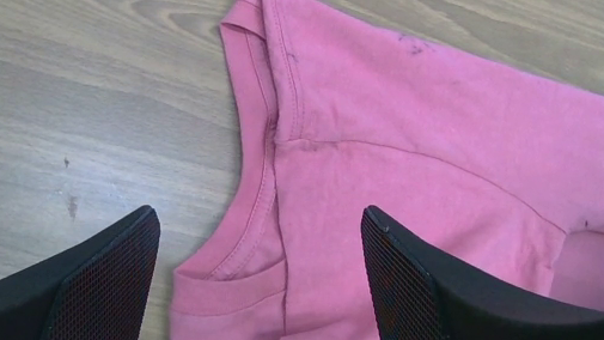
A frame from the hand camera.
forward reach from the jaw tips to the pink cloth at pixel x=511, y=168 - 0.129 metres
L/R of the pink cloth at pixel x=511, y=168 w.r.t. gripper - Right
